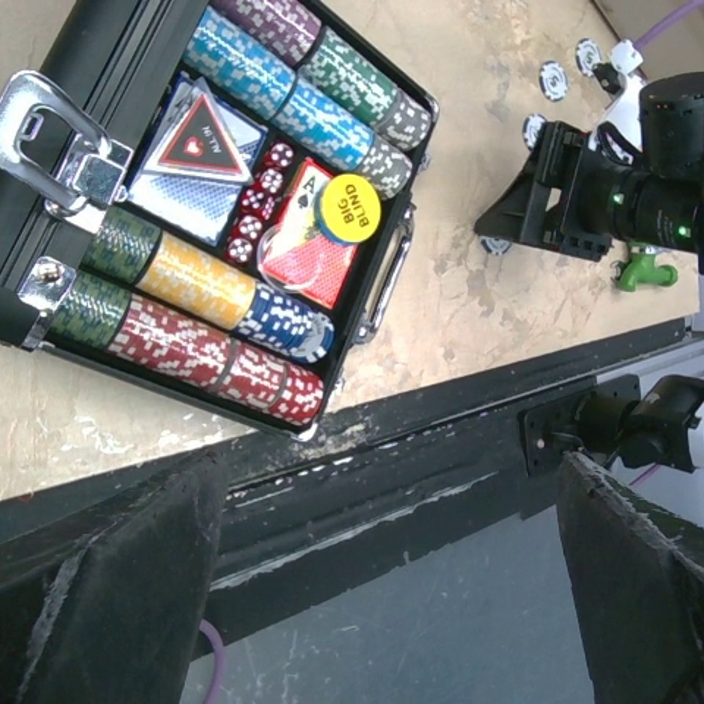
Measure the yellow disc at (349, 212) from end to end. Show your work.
Real size ~ 5.0 cm
Endpoints: (349, 175), (349, 244)
Size in the image = 244 - 175 = 69 px
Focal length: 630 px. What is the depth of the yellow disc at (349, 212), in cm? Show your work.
Depth = focal length * real size / size in the image = 630 * 5.0 / 69 = 45.7 cm
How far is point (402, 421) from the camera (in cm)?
56.1
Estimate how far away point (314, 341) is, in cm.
45.5
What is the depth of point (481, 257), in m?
0.604
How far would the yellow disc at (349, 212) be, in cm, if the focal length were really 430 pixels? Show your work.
Depth = focal length * real size / size in the image = 430 * 5.0 / 69 = 31.2 cm
